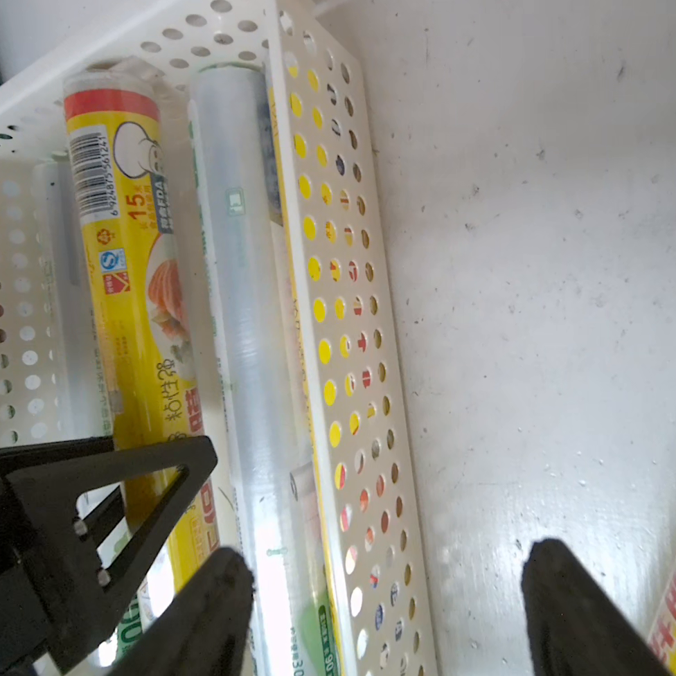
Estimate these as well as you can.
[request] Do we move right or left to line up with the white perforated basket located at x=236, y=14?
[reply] left
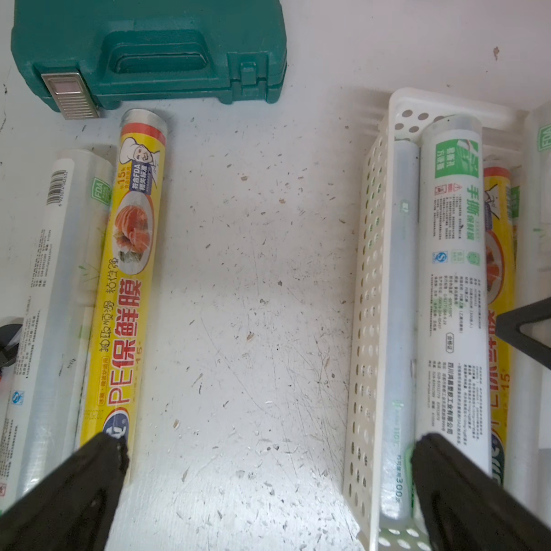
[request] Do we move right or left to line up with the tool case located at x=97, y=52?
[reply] left
